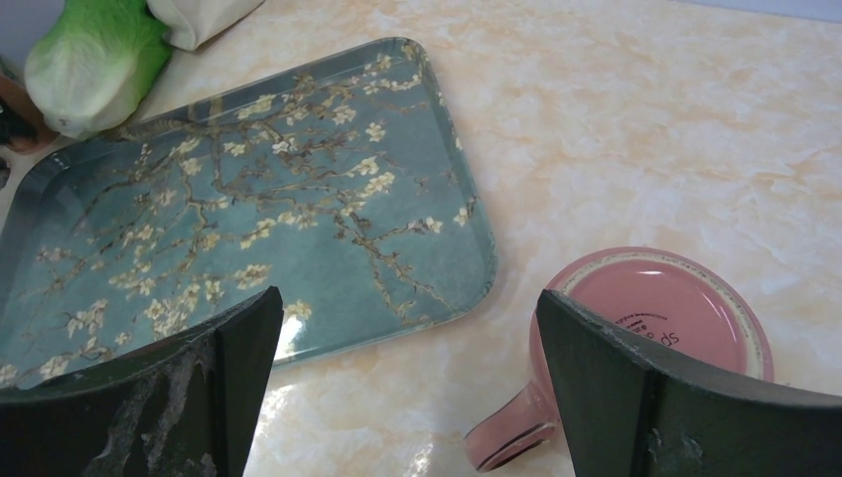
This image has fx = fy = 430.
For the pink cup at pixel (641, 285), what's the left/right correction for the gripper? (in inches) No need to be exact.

For the pink cup at pixel (641, 285): 4 inches right.

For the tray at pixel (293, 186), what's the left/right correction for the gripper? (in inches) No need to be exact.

For the tray at pixel (293, 186): 4 inches left.

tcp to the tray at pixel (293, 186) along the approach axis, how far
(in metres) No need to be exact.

0.20 metres more.

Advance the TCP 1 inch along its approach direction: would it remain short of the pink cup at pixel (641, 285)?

Nope.

